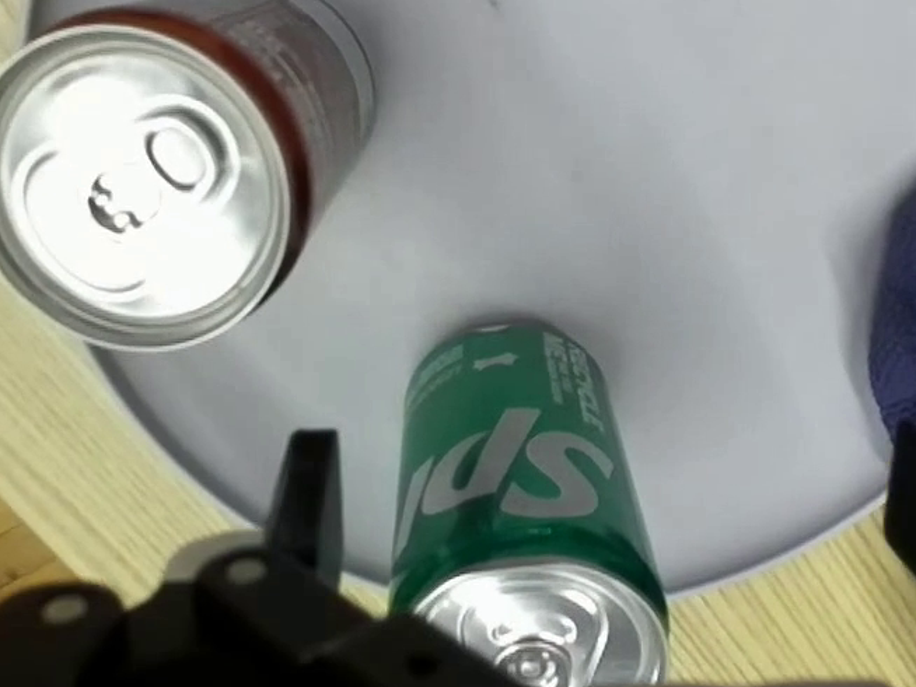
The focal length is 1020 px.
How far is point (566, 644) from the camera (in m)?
0.195
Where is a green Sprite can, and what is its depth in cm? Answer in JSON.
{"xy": [523, 568], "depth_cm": 18.9}
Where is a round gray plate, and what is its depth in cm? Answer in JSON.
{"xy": [698, 44], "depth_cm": 25.2}
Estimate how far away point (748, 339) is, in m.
0.283
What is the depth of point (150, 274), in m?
0.171
